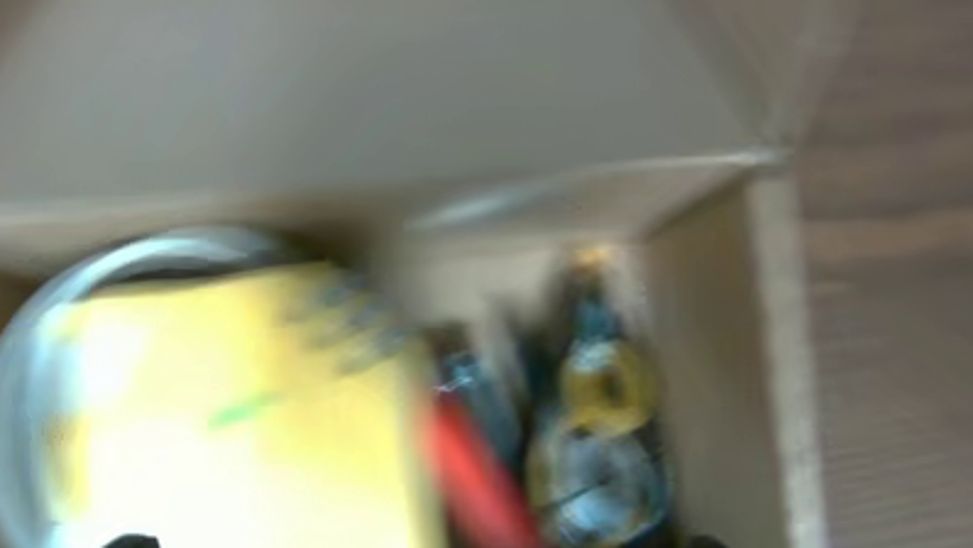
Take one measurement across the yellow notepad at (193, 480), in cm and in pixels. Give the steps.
Actual size ≈ 7.8 cm
Opposite edges: (52, 497), (424, 454)
Apparent size = √((424 − 52)² + (497 − 454)²) = 374 px
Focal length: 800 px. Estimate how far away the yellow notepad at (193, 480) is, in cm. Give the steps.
Distance from the camera = focal length × actual size ÷ apparent size = 800 × 7.8 ÷ 374 = 16.7 cm
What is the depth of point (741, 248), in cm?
17.7
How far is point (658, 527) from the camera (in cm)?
24.9
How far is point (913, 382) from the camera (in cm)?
25.6
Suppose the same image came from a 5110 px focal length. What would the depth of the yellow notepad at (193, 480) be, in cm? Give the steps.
Distance from the camera = focal length × actual size ÷ apparent size = 5110 × 7.8 ÷ 374 = 106.6 cm
